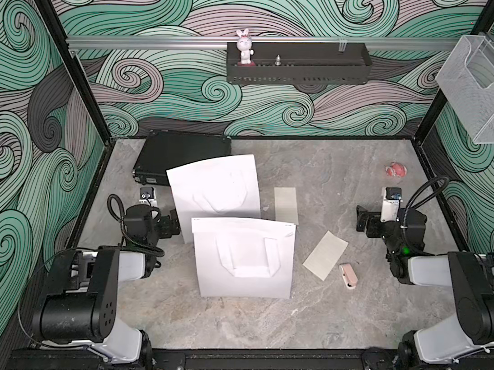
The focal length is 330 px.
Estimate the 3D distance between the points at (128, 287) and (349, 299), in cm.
58.4
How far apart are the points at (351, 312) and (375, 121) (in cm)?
70.3
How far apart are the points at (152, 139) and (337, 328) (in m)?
0.827
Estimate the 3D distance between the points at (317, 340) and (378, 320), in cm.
16.7
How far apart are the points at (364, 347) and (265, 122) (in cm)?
77.0
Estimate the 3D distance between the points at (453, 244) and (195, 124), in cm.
92.4
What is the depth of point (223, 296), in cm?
86.2
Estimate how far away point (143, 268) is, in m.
0.675
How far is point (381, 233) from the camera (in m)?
0.838
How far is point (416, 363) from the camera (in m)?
0.643
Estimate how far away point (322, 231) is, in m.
0.986
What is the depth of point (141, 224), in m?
0.734
